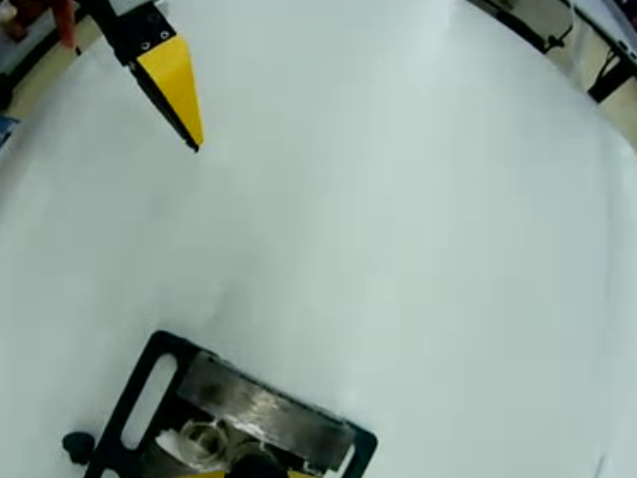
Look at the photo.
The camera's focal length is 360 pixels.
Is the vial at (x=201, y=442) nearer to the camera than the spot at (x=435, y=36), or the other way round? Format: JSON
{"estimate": "vial at (x=201, y=442)"}

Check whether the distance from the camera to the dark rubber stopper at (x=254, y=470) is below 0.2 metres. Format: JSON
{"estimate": true}

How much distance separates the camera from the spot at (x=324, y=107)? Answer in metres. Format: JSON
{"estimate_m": 0.251}

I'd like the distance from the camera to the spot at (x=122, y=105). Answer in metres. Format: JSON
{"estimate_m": 0.219}

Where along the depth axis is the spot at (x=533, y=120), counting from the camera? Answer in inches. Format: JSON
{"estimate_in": 12.5}

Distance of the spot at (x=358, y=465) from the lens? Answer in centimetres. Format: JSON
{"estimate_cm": 17.0}

